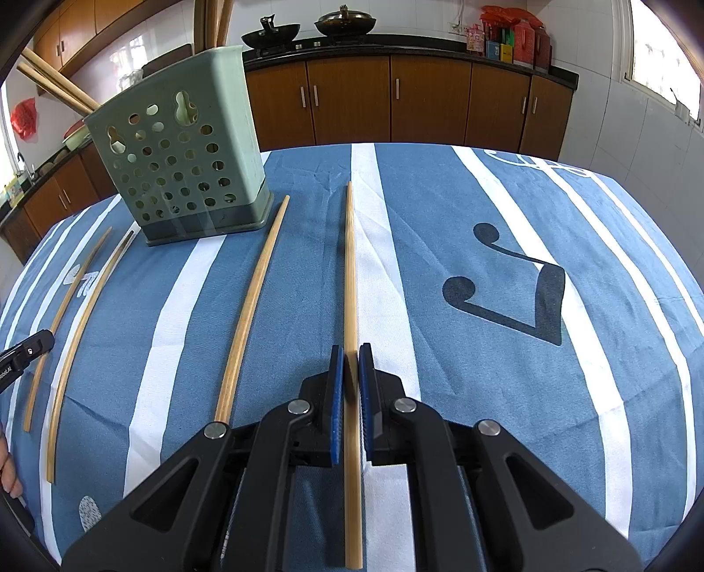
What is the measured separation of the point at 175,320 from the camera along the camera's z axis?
5.98 inches

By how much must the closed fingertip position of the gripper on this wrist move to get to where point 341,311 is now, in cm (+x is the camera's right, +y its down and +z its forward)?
(-0.7, -2.2, 2.3)

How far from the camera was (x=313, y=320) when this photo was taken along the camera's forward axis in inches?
5.89

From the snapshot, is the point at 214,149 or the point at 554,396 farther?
the point at 214,149

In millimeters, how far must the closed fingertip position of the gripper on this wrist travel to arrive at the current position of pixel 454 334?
56

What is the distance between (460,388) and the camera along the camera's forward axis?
119 millimetres

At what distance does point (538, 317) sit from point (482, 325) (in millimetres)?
43

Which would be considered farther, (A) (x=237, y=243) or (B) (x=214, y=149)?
(A) (x=237, y=243)

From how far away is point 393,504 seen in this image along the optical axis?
0.09 metres

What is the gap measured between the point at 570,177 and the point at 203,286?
0.47 metres

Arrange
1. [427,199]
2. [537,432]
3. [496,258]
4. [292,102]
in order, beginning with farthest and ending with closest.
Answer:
[292,102] → [427,199] → [496,258] → [537,432]

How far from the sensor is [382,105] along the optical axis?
1103 millimetres

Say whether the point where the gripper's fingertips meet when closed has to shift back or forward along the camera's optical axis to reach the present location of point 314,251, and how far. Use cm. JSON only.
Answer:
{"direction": "forward", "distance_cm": 5.7}

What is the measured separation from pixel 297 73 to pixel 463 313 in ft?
4.28

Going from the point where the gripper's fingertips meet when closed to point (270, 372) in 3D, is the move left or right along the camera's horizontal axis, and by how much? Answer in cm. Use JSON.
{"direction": "left", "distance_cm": 4.3}

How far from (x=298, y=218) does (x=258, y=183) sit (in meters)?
0.04

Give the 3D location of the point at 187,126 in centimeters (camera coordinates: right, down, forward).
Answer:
(-11.0, -10.6, 13.3)

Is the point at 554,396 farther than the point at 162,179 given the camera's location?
No

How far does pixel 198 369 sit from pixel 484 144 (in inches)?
64.47

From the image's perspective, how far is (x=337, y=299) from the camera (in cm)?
15.8

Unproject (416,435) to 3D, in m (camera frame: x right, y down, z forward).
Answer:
(0.018, 0.041, 0.066)

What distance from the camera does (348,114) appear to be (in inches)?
44.57

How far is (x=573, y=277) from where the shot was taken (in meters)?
0.16

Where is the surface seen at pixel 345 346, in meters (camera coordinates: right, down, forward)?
(-0.003, 0.031, 0.135)

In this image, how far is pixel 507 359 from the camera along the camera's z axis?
4.93 inches

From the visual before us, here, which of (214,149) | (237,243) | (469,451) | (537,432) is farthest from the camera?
(237,243)

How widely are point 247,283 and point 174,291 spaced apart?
61mm
